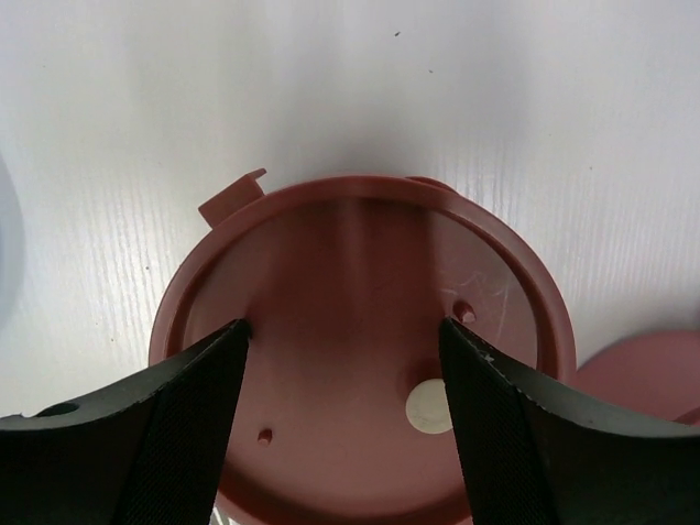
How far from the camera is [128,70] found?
0.687 ft

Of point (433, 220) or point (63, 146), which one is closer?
point (433, 220)

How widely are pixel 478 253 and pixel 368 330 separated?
45 mm

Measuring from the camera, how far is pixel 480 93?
0.696ft

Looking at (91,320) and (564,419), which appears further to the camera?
(91,320)

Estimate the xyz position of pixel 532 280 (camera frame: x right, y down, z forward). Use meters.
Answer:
(0.058, 0.006, 0.136)

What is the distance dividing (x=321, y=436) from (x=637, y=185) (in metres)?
0.203

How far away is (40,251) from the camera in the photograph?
9.18 inches

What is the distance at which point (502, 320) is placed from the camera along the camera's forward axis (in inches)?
5.81

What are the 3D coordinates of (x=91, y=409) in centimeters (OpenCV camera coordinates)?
(-4.4, 2.5, 7.2)

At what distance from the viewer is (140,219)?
22.8 cm

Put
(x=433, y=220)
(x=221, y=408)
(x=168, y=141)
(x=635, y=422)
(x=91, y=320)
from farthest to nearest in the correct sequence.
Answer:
1. (x=91, y=320)
2. (x=168, y=141)
3. (x=433, y=220)
4. (x=221, y=408)
5. (x=635, y=422)

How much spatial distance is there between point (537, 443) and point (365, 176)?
85 mm

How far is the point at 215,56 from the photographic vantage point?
0.208 meters

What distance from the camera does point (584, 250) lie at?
233 millimetres

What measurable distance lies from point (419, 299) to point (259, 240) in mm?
57

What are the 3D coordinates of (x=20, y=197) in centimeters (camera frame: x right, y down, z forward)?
(-17.4, -3.4, 22.5)

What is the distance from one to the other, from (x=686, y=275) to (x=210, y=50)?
278 millimetres

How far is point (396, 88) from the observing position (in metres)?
0.212

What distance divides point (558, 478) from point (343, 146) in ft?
0.599

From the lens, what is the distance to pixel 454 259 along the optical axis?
142mm

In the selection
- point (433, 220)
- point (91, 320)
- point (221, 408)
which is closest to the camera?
point (221, 408)

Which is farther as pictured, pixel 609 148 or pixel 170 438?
pixel 609 148
